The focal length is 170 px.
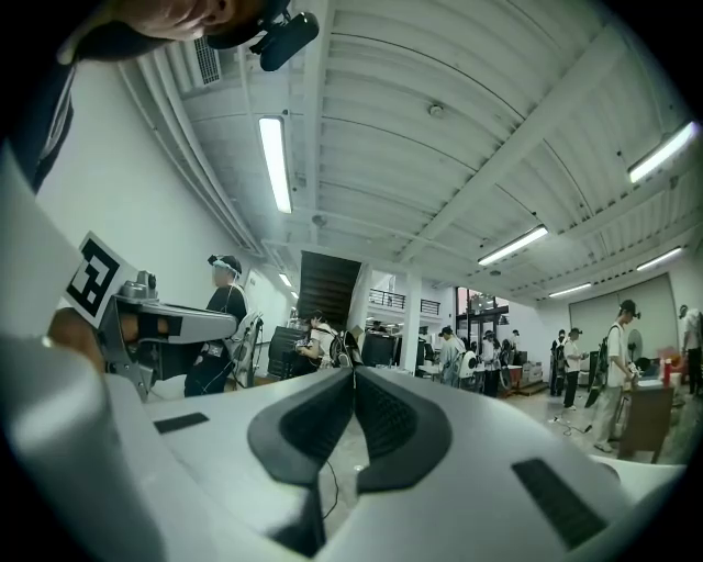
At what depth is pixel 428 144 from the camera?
1.24 meters

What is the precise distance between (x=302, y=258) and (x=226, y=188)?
2.03 m

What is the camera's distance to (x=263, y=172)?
177.3 centimetres

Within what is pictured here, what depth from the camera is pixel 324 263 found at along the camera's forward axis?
373.3 cm

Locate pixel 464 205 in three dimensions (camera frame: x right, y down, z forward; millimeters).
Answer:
(1286, -919, 1620)

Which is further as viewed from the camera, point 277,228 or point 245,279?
point 245,279

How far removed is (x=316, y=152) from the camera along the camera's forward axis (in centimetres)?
138.1

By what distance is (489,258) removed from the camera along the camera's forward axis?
218.5 centimetres

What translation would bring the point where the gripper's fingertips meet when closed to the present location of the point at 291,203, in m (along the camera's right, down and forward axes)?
(-0.760, -1.055, 1.757)

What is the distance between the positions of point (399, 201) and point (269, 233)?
8.568 feet

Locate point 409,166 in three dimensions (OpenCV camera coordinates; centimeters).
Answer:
(60.3, -128.9, 153.2)

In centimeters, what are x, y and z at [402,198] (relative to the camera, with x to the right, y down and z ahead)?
(64.2, -113.8, 199.1)

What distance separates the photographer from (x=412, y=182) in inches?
68.15

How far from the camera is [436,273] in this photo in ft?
11.49

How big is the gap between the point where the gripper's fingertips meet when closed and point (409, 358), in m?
3.18

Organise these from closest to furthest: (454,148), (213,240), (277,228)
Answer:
(454,148) < (213,240) < (277,228)

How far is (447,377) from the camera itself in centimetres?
238.6

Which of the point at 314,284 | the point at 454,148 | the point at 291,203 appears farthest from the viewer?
the point at 314,284

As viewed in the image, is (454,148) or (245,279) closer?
(454,148)

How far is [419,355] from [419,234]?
2.40 meters

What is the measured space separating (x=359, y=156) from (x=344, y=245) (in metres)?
1.81

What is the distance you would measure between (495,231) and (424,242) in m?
1.21

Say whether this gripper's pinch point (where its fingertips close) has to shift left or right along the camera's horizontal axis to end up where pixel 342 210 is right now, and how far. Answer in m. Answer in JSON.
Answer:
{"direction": "left", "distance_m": 0.169}

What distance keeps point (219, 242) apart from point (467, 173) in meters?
3.80

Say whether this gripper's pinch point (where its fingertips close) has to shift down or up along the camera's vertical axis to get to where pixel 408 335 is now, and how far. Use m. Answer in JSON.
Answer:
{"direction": "down", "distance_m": 0.902}

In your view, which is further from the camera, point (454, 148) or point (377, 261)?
point (377, 261)

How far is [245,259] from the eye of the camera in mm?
3483
